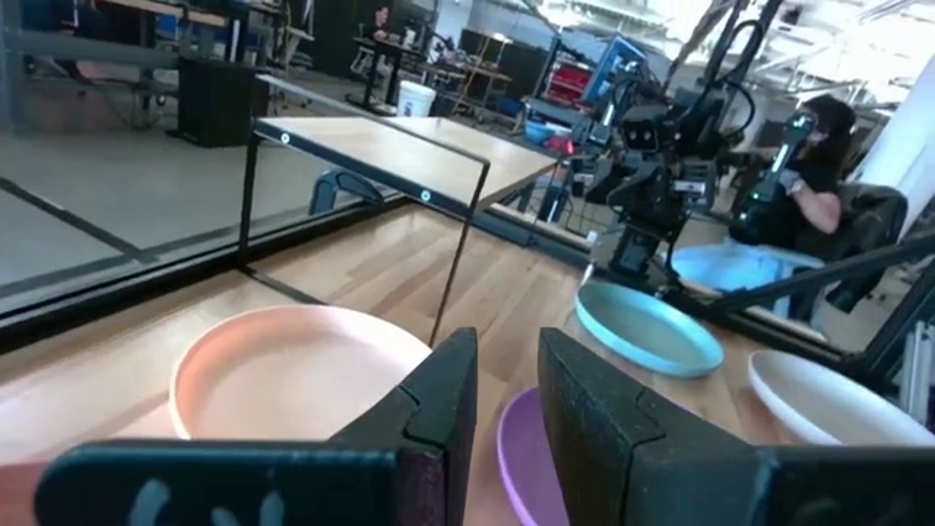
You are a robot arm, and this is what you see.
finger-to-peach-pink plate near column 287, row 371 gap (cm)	29
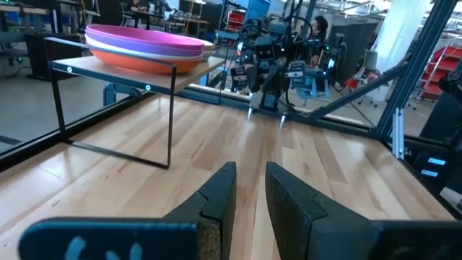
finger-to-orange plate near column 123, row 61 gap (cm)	32
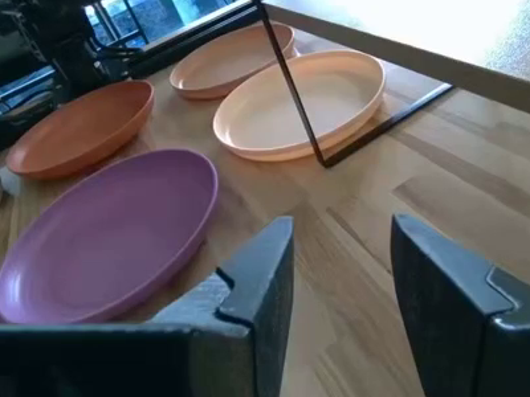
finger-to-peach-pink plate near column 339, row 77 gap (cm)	41
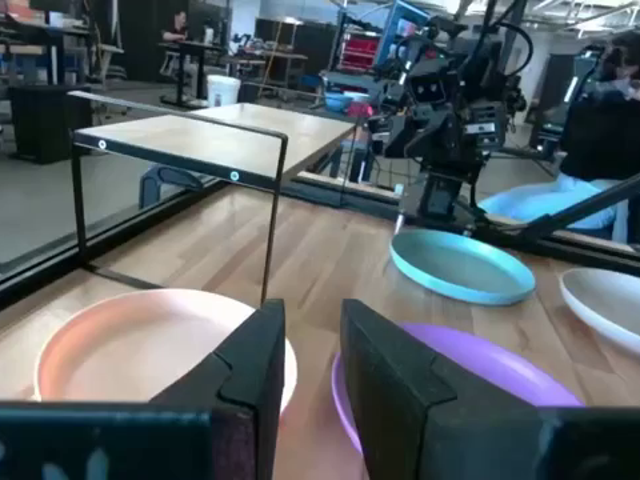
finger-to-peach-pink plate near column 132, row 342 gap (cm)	30
